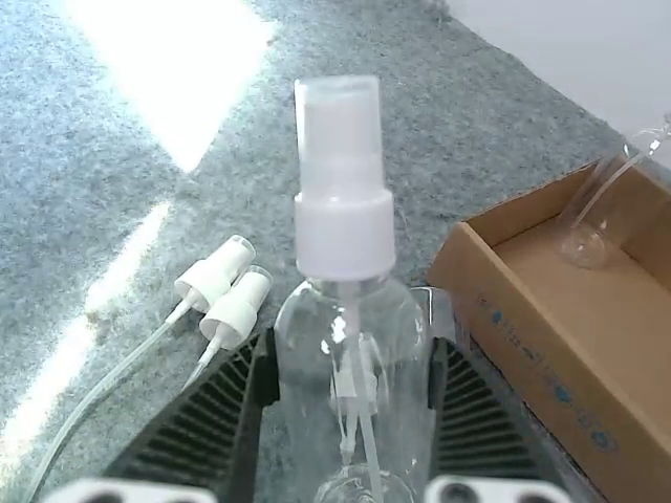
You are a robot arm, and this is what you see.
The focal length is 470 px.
Looking at this photo, what's the depth of the point at (x=204, y=474) in centimetres?
8.2 cm
The point at (x=22, y=140) vs the point at (x=499, y=178): is the first one farther from the camera?
no
Depth reading at the point at (x=199, y=479) in centimetres?
8.0 cm
Of the point at (x=206, y=57) and the point at (x=380, y=304), which has the smaller depth?
the point at (x=380, y=304)
In three-dimensional space, how far apart are the point at (x=204, y=474) and the point at (x=499, y=178) in centimetres?
30.0 cm
I want to know how far the point at (x=337, y=308) is from the camera. (Unit: centimetres)
11.5 cm
